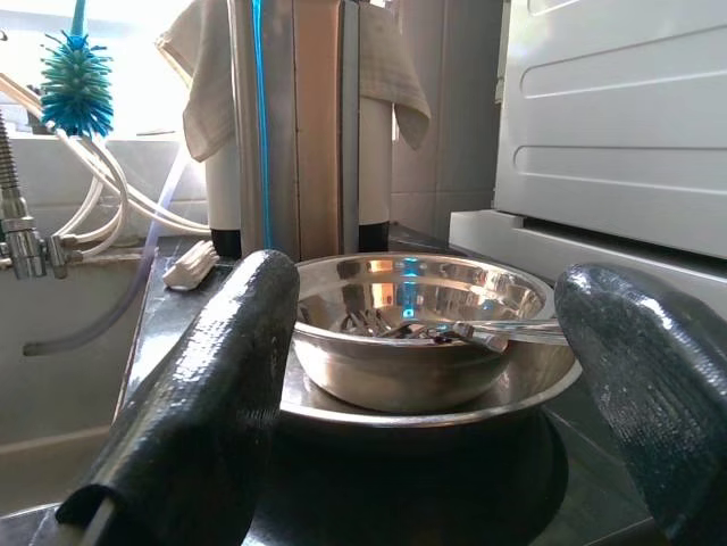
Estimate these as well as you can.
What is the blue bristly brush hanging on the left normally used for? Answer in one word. Cleaning
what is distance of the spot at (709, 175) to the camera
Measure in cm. About 34.2 cm.
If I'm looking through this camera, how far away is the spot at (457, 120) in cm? About 70.2 cm.
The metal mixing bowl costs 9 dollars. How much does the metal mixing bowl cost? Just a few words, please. 9 dollars
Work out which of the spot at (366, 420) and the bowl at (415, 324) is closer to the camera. The spot at (366, 420).
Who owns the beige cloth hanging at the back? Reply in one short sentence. I can't tell from the photo who owns the cloth.
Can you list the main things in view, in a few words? Metal bowls, forks, blue brush, cloth, hoses, sink
